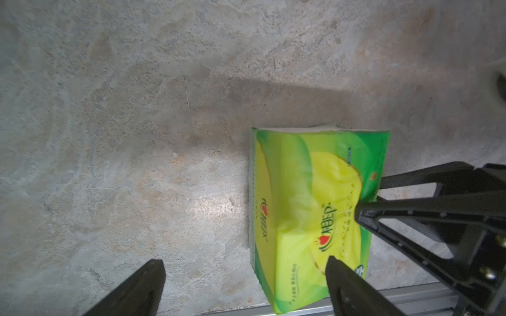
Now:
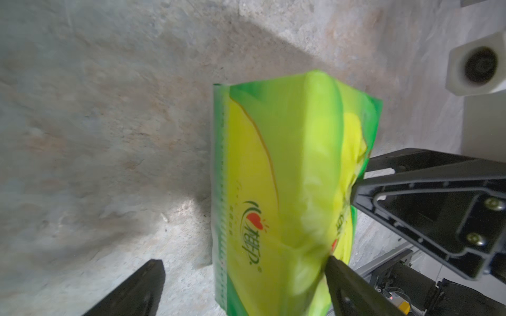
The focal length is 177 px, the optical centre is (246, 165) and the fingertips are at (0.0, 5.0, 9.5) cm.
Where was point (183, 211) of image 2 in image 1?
[242, 198]
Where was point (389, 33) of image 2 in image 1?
[448, 25]
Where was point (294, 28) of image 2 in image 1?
[322, 61]
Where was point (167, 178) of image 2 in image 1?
[232, 177]
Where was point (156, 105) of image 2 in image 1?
[225, 134]
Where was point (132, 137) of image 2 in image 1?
[213, 153]
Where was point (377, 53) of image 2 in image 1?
[430, 51]
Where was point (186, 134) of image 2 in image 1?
[242, 149]
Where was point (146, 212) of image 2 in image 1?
[221, 197]
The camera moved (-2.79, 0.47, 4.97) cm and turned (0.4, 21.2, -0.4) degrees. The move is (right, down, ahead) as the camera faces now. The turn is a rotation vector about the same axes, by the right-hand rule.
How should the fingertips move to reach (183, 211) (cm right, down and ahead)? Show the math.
Same point in image 1: (242, 198)
Lens distortion: small
With the camera's turn undone = (242, 198) rotated by (-0.4, -21.2, 0.4) degrees = (172, 202)
Shift in x = 172 − 183 = -11 px
Pixels from centre = 172 − 246 = -74 px
Depth = (focal length × move right − pixels from centre × move ahead) / shift = (177 × (-2.79) − (-74) × 4.97) / (-11) = (-493.83 − (-367.78)) / (-11) = -126.05 / (-11) = 11.5 cm
Right of the camera ≈ -4.1 cm
Down from the camera ≈ 2.8 cm
From the fingertips = (right, down, depth) − fingertips = (-4.1, 2.8, 11.5) − (0.0, 5.0, 9.5) = (-4.1, -2.2, 2.0) cm
If I closed now, would that point be between the fingertips? no
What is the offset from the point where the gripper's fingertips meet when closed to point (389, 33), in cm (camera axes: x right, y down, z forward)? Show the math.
Same point in image 1: (448, 25)
Lens distortion: small
With the camera's turn undone = (448, 25) rotated by (-0.4, -21.2, 0.4) degrees = (339, 63)
Shift in x = 339 − 389 = -50 px
Pixels from centre = 339 − 246 = 93 px
Depth = (focal length × move right − pixels from centre × move ahead) / shift = (177 × (-2.79) − 93 × 4.97) / (-50) = (-493.83 − 462.21) / (-50) = -956.04 / (-50) = 19.1 cm
Right of the camera ≈ 15.5 cm
Down from the camera ≈ -13.4 cm
From the fingertips = (right, down, depth) − fingertips = (15.5, -13.4, 19.1) − (0.0, 5.0, 9.5) = (15.5, -18.4, 9.6) cm
If I closed now, would that point be between the fingertips? no
